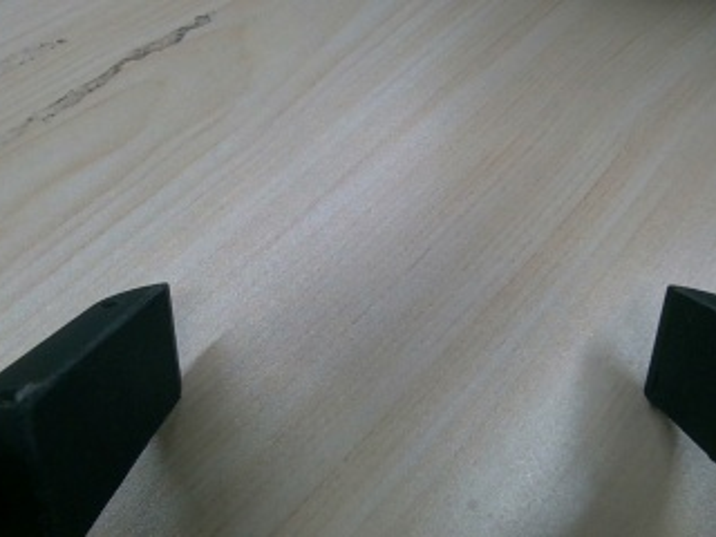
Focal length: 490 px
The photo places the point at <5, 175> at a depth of 12.7 cm.
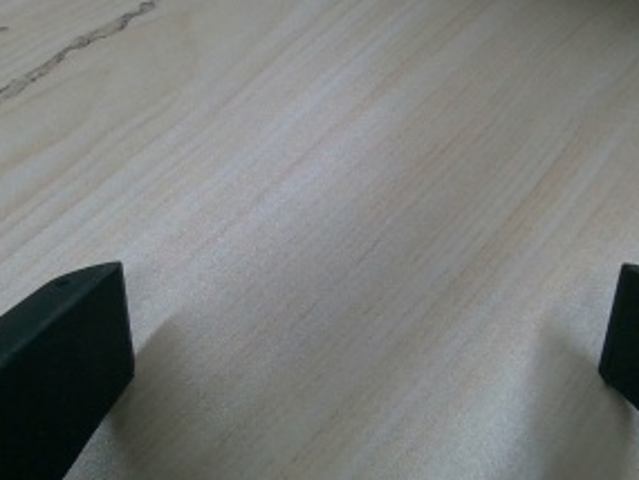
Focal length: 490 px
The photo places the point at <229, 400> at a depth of 9.7 cm.
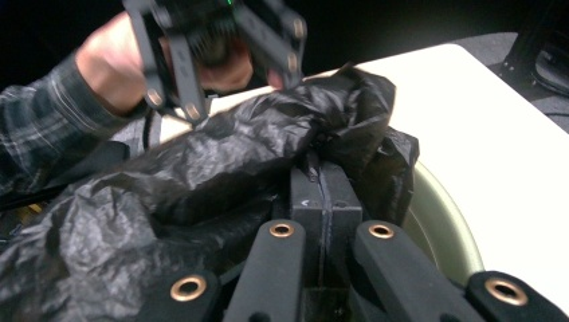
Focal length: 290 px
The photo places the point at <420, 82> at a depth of 51.9 cm.
